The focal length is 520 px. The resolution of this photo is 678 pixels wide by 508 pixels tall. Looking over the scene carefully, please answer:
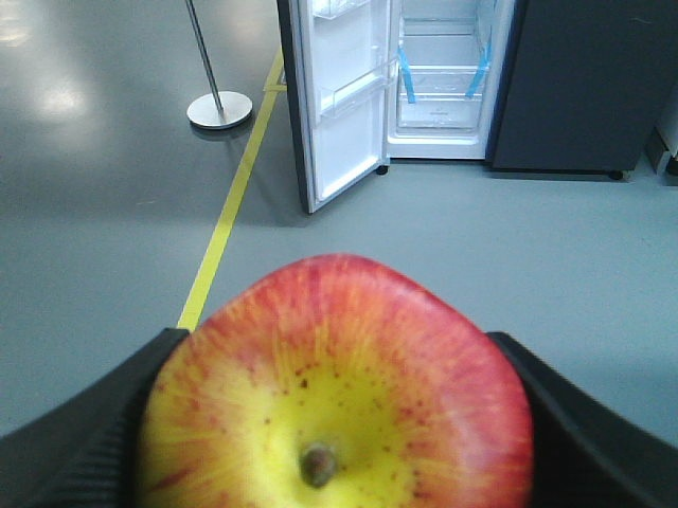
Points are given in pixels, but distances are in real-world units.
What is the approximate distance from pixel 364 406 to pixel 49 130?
2532mm

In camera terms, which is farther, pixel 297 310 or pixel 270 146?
pixel 270 146

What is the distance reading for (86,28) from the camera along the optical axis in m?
3.033

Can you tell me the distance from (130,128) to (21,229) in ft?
2.105

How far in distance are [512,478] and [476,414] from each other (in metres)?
0.011

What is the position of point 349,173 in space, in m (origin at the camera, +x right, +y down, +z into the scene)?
(0.039, -0.219, 1.749)

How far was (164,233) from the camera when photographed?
1731 mm

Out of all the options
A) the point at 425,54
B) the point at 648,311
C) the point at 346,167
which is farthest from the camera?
the point at 425,54

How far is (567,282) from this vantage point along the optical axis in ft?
4.915

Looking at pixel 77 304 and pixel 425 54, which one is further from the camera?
pixel 425 54

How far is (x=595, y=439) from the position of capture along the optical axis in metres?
0.077

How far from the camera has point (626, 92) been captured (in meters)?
1.597

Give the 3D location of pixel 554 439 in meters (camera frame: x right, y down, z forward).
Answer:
(0.034, 0.032, 0.084)

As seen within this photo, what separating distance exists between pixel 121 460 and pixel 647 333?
1.544 metres

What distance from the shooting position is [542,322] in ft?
4.603

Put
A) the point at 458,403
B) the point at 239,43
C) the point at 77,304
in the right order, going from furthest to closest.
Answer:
the point at 239,43 > the point at 77,304 > the point at 458,403

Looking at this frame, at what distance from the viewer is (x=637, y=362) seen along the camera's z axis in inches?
51.37

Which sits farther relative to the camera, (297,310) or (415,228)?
(415,228)

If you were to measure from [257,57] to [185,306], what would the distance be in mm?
1585

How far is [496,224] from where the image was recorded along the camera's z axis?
1684mm

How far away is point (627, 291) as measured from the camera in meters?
1.462

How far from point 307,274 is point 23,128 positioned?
2601 millimetres

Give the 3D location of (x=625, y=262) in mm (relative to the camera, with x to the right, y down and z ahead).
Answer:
(840, 73, 1538)
